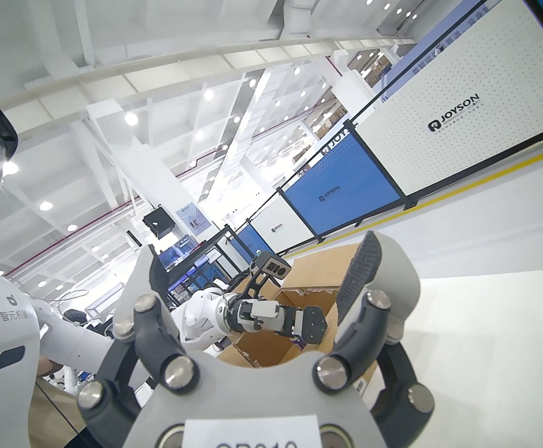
So how far away from us is pixel (389, 312) in this picture? Roughly is fine.
Answer:
71 mm.
Of pixel (454, 244) and pixel (136, 318), which has the smaller depth?
Answer:
Pixel (136, 318).
Which is the more distant of pixel (305, 317) and pixel (141, 267)?
Answer:
Pixel (305, 317).
